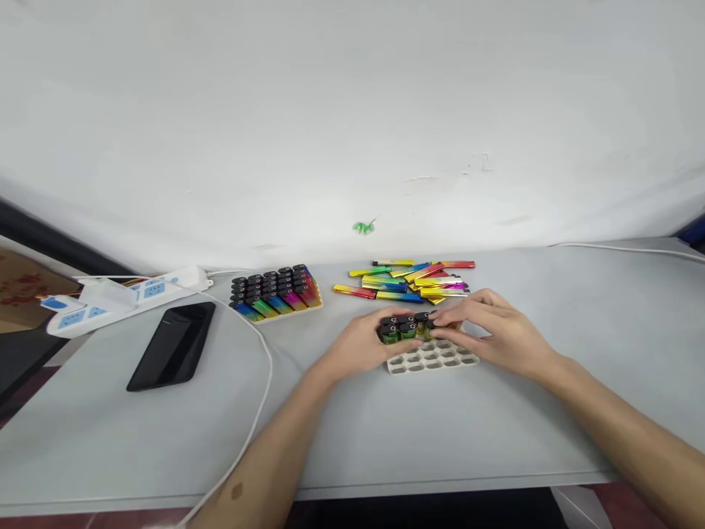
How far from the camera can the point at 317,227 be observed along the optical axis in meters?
0.47

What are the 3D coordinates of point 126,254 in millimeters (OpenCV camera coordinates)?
(-472, -28, 548)

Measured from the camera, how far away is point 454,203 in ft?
1.34

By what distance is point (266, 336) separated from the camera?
384 mm

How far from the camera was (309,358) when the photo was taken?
1.134 feet

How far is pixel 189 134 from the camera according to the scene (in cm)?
46.3

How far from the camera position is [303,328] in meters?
0.38

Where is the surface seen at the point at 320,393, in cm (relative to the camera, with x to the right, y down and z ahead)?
(-3.4, 18.3, 25.6)

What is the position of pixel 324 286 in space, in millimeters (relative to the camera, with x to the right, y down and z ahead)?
(-49, 55, 440)

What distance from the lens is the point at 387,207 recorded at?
42.7 cm

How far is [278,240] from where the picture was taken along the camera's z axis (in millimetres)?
499

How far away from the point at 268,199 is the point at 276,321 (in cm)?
30.6

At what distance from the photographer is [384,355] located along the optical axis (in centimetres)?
26.6
